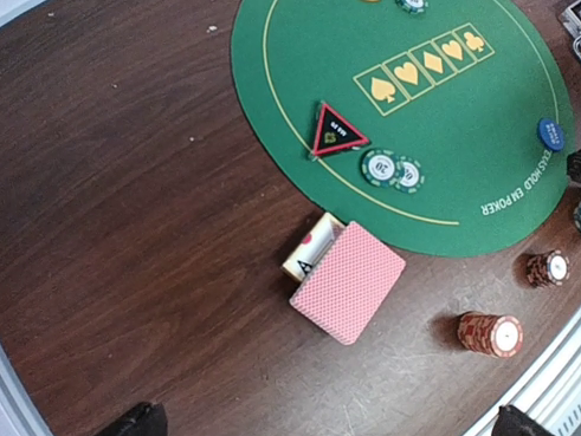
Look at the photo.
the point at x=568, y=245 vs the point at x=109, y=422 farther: The point at x=568, y=245
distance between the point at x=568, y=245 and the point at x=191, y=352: 18.2 inches
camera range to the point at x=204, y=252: 14.2 inches
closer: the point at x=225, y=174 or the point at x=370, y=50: The point at x=225, y=174
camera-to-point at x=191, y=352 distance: 13.3 inches
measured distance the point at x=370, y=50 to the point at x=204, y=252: 11.7 inches
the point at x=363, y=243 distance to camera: 13.5 inches
